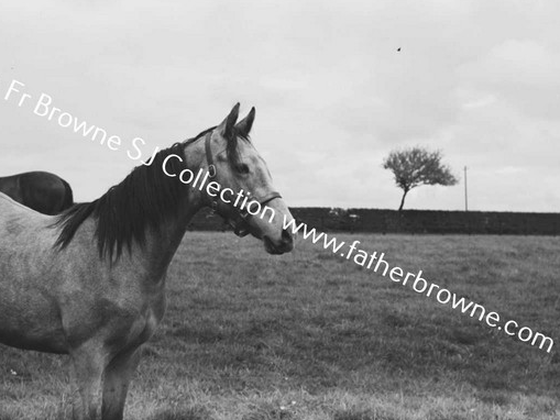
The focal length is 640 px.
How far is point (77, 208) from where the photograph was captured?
4336mm

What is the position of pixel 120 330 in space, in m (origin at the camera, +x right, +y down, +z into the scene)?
(-0.94, 0.71, 3.76)

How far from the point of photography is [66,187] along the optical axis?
437 inches

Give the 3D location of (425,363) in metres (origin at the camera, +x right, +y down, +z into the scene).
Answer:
(2.29, 2.42, 10.15)

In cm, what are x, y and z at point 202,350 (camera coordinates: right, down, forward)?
(-119, 217, 991)

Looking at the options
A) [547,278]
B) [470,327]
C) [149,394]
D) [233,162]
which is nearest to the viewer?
[233,162]

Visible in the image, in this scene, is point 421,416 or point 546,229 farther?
point 546,229

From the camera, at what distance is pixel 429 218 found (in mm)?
35749

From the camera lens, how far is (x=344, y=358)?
10012mm

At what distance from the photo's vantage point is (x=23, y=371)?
27.8 feet

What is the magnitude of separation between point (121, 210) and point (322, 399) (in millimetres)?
3731

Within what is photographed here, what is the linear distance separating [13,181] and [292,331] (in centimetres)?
553

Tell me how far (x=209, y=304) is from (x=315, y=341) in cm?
256

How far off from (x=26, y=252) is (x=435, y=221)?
1308 inches

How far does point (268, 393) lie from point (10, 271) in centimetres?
415

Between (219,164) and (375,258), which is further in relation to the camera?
(375,258)

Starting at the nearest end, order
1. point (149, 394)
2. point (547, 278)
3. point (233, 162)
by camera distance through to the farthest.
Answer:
point (233, 162), point (149, 394), point (547, 278)

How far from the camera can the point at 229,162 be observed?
3815mm

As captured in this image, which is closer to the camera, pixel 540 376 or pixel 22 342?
pixel 22 342

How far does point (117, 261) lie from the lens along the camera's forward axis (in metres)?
3.87

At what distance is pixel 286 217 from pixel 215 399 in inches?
156

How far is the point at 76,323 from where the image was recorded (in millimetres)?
3759

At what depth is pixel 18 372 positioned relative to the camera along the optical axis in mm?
8462
